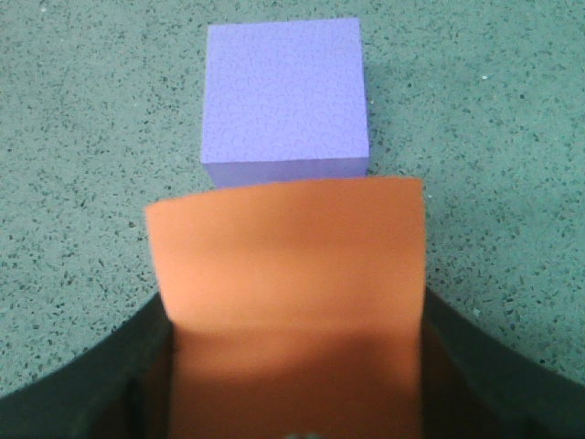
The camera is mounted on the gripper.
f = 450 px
The distance between the camera and the surface at 297,370 comes out to 3.5 in.
The estimated depth of the surface at 562,379 from the camera is 2.8 in.
In the real scene, the surface at 297,370 and the surface at 457,211 are separated by 5.7 in, point to point.
From where the picture was taken, the surface at 537,420 is about 2.4 in away.
The distance between the camera and the surface at 38,141 comes out to 9.3 in.
From where the picture was taken, the surface at 330,54 is about 6.8 in away.
